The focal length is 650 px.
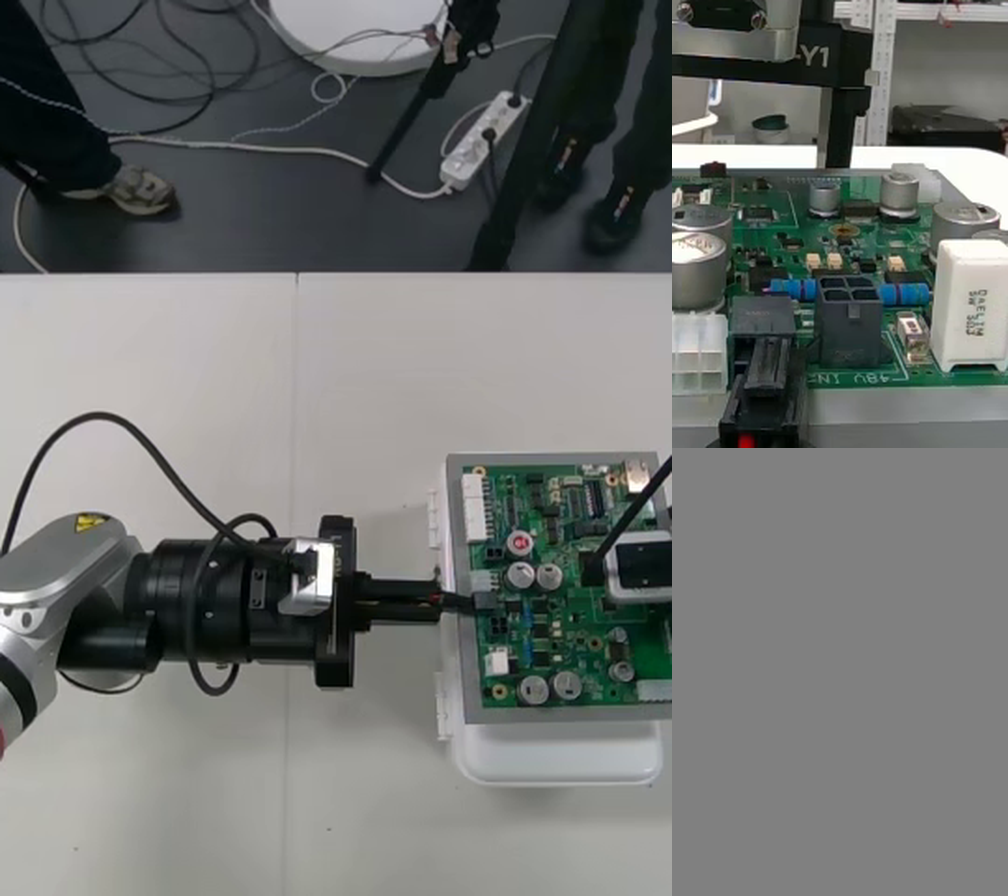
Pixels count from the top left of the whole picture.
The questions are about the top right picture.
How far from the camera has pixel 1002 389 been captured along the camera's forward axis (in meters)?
0.13

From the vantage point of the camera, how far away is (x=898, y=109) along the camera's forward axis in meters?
2.76

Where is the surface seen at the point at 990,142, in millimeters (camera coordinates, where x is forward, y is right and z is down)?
(2611, 594, -327)

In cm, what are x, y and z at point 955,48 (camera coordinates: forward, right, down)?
(271.1, 48.3, -73.6)

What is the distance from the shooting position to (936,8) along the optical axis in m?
2.33

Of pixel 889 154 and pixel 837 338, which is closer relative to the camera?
pixel 837 338

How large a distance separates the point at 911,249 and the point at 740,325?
82 mm

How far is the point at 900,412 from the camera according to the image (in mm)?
122

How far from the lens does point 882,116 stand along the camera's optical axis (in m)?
2.47

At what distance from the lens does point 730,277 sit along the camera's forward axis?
0.558 feet

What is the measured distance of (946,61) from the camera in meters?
2.73

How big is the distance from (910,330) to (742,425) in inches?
2.05

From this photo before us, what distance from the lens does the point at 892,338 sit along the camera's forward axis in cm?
15.0

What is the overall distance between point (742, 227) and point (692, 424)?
9.5 centimetres

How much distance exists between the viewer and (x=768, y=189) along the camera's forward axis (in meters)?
0.24

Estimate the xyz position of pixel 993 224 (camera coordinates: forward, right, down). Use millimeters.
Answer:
(181, 42, 0)

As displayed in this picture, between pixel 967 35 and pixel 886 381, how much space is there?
2.74 m

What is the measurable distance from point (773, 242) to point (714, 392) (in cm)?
7.6

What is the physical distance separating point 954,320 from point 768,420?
4.7 cm
